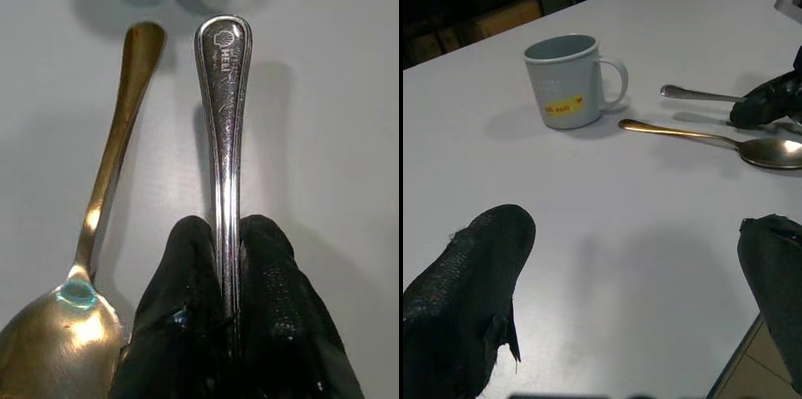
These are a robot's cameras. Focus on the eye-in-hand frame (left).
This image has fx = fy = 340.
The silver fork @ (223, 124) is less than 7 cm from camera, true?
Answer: No
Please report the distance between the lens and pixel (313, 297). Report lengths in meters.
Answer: About 0.07 m
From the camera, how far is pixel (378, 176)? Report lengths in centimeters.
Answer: About 13 cm
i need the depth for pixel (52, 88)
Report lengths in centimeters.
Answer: About 14 cm
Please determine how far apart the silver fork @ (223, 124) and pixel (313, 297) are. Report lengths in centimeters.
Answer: About 6 cm
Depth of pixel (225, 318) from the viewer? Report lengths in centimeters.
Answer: About 8 cm
